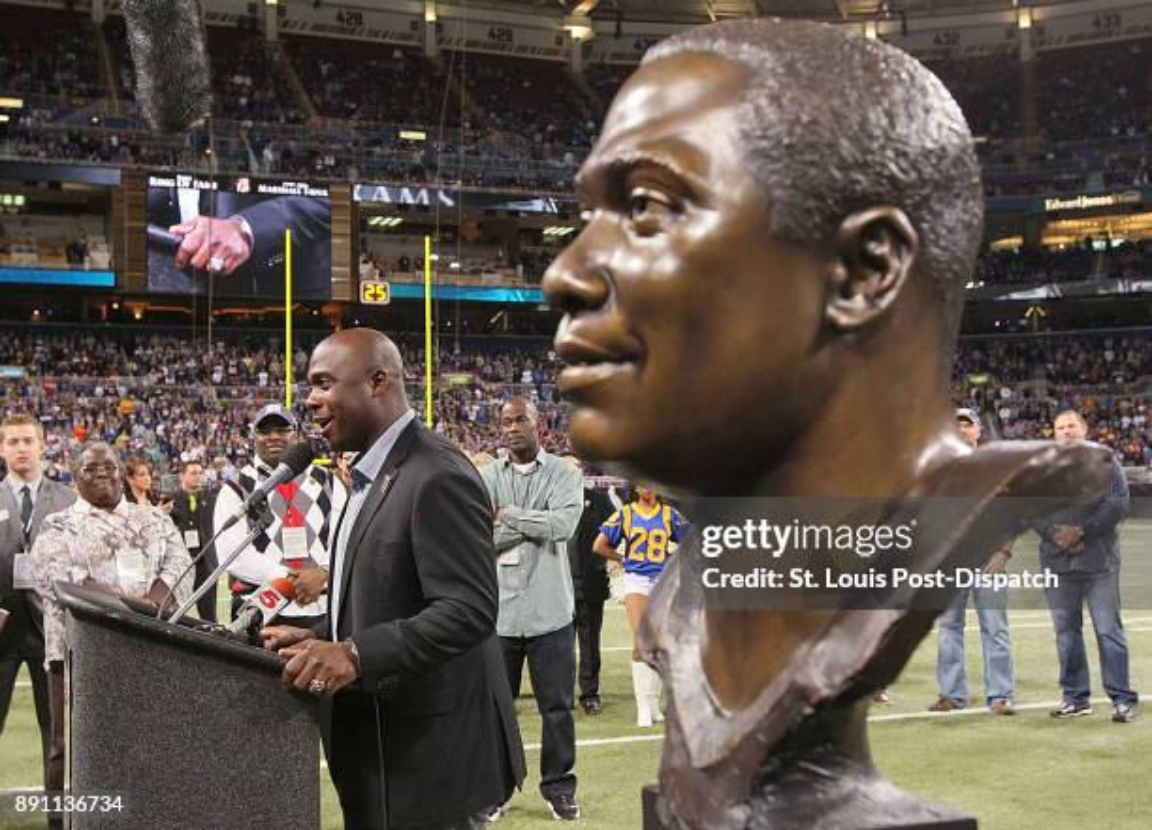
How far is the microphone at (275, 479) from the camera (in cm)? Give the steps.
Edges: (222, 531), (315, 439)
True span across the view ≈ 29.6 cm
Span in pixels = √((315 - 222)² + (531 - 439)²) = 131 px
Focal length ≈ 1350 px
Distance = focal length · true span / span in pixels = 1350 · 29.6 / 131 = 305.0 cm
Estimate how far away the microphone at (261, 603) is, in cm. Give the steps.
Edges: (234, 633), (289, 578)
True span across the view ≈ 16.9 cm
Span in pixels = √((289 - 234)² + (633 - 578)²) = 78 px
Distance = focal length · true span / span in pixels = 1350 · 16.9 / 78 = 292.5 cm
